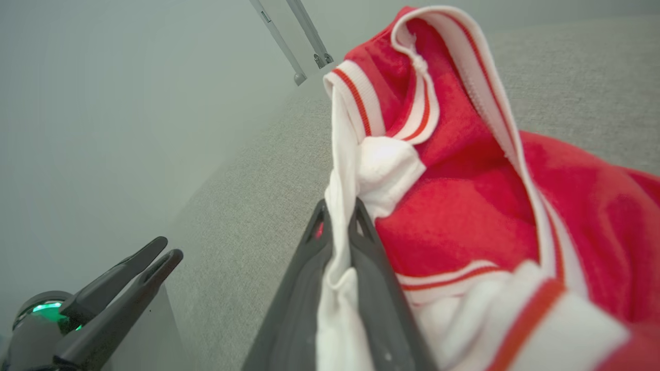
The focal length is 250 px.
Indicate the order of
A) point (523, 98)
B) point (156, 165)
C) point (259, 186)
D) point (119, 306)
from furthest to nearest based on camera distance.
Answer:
point (156, 165) > point (259, 186) > point (523, 98) > point (119, 306)

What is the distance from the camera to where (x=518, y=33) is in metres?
0.28

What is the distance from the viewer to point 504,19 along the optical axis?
0.50 m

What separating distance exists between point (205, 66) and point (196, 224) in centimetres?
59.7

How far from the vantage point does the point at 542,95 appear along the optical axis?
0.19 meters

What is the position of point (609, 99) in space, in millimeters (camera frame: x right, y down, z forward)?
(190, -57, 162)

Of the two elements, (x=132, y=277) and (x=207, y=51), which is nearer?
(x=132, y=277)

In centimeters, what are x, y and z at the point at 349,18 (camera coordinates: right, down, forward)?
(6.4, -50.1, 76.5)

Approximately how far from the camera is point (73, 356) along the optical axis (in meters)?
0.13

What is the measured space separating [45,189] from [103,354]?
0.55 metres

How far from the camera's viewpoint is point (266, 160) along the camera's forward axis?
1.167 ft

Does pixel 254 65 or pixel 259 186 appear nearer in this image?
pixel 259 186

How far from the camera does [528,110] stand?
188mm

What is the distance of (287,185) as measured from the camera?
0.940 ft

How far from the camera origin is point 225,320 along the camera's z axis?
22.5 cm

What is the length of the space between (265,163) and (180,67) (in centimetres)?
53.6

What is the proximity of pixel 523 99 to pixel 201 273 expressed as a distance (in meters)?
0.35

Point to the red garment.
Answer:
(463,206)
